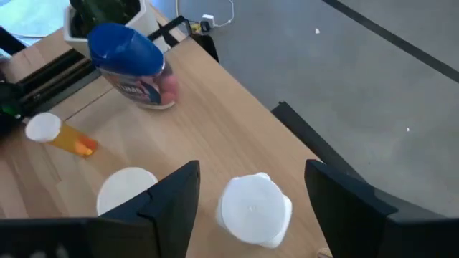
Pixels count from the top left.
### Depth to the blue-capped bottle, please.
~0.195 m

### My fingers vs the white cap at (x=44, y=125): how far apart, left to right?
Left by 0.178 m

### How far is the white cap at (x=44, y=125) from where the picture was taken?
~0.202 m

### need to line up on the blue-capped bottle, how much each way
Left by 0.100 m, up by 0.043 m

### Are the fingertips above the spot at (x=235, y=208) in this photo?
Yes

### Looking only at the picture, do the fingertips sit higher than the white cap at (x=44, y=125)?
No

